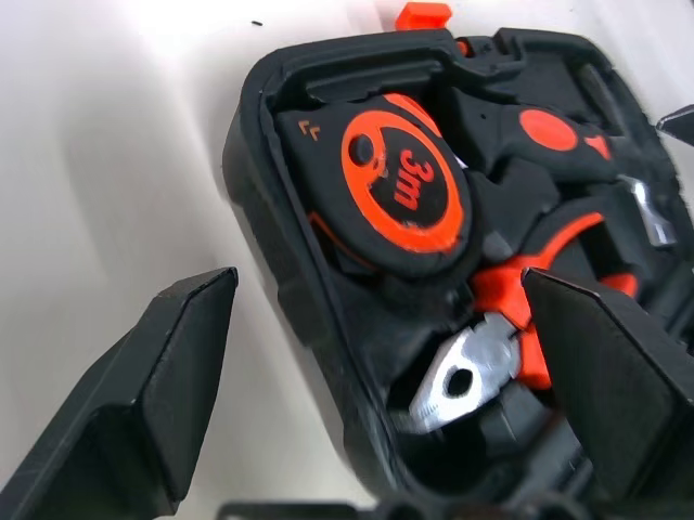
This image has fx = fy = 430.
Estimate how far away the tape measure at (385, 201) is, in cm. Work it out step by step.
Real span ≈ 5.4 cm
Endpoints: (356, 103), (408, 276)
Span in pixels = √((408 − 356)² + (276 − 103)²) = 181 px
Distance = focal length × real span / span in pixels = 430 × 5.4 / 181 = 12.8 cm
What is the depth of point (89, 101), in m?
0.115
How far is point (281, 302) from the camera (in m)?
0.119
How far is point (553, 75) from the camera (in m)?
0.204
